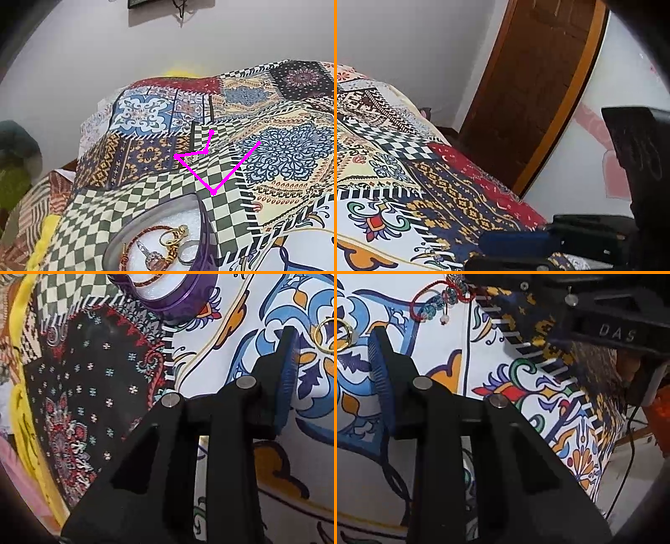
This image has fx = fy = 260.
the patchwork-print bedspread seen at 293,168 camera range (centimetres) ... 24.7
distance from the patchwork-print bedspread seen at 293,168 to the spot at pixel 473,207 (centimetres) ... 19.5
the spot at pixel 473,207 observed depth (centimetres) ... 24.3
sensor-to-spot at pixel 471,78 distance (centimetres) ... 138.9
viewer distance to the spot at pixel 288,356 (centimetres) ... 9.9
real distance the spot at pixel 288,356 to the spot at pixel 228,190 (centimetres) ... 18.7
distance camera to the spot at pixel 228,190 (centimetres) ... 22.4
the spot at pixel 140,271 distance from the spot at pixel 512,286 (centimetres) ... 23.7
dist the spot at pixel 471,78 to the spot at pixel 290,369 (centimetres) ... 229.6
